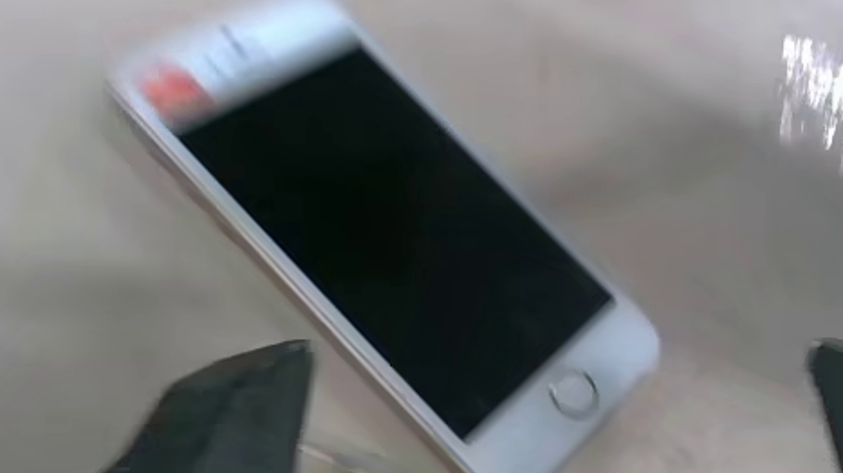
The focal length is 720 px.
Would you advise leaving a bigger empty area for the round home button located at (571, 392) than for the white smartphone on a desk? Return JSON.
Answer:
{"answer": "no"}
Suppose the robot wants the round home button located at (571, 392) to leave its view as fast as possible. Should it rotate the camera right or left? Return JSON.
Answer:
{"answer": "left"}
To push the round home button located at (571, 392) off the nearer of the photo's left and right edges, which side of it do I poke, left or right? Return JSON.
Answer:
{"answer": "left"}
If the white smartphone were tagged 'large' and the round home button located at (571, 392) tagged 'small', would the tags be wrong? Return JSON.
Answer:
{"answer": "no"}
